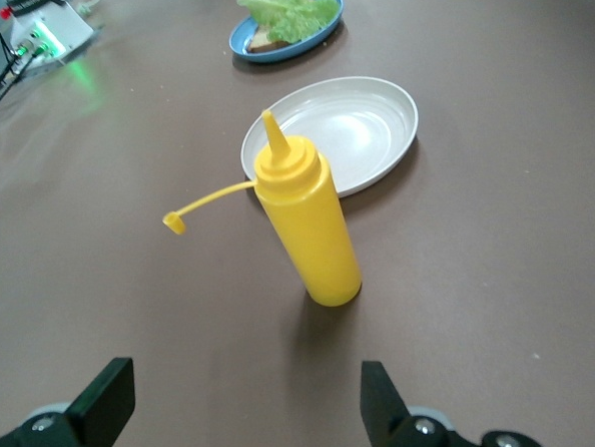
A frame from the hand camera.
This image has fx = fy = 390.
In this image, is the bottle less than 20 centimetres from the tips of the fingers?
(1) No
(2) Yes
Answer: 2
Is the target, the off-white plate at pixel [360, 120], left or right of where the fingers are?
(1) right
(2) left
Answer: 1
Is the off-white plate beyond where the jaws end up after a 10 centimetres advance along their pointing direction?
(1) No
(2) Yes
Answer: 2
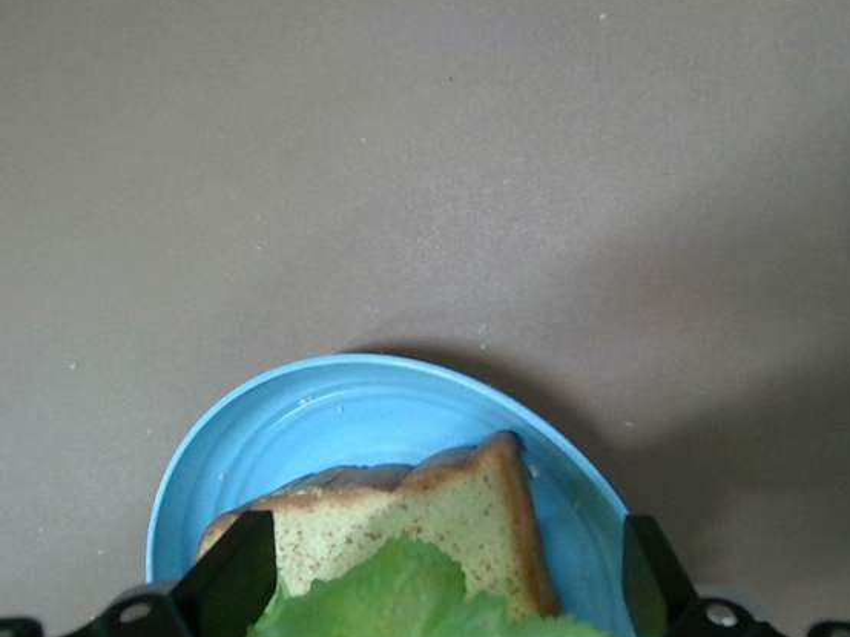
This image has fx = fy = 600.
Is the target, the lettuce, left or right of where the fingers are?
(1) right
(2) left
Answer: 2
